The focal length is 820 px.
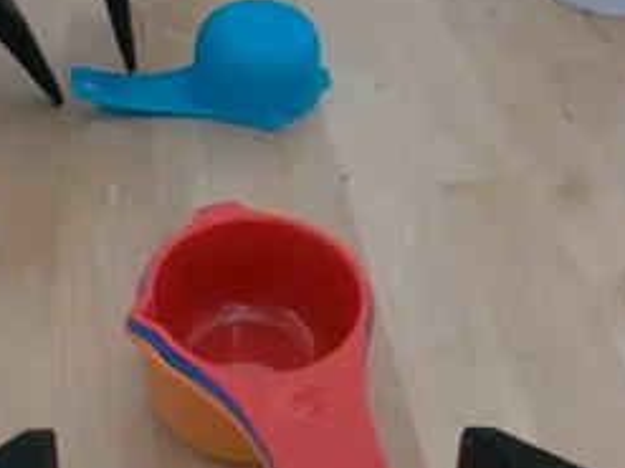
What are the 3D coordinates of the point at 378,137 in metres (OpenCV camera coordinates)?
(0.032, -0.049, 0.445)

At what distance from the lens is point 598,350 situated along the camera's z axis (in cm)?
35.8

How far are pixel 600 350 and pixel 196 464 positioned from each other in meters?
0.176

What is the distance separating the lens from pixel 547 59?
51.7cm

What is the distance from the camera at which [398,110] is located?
465 millimetres

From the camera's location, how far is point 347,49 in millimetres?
504

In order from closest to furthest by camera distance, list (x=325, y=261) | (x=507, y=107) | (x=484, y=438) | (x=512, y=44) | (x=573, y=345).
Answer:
(x=484, y=438), (x=325, y=261), (x=573, y=345), (x=507, y=107), (x=512, y=44)

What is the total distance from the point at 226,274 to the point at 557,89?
0.869ft

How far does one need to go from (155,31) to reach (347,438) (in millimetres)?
329

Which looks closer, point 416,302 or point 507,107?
point 416,302

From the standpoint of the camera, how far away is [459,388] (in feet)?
1.095

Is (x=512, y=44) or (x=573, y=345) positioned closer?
(x=573, y=345)

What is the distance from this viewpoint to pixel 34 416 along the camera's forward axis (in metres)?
0.297

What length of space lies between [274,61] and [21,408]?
8.65 inches

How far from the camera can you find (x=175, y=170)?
409mm

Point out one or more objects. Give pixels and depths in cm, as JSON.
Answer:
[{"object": "red cup", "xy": [254, 317], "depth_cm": 32.0}]

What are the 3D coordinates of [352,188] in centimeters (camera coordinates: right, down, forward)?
(1.8, -2.1, 41.4)

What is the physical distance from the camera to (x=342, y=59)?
0.495 meters
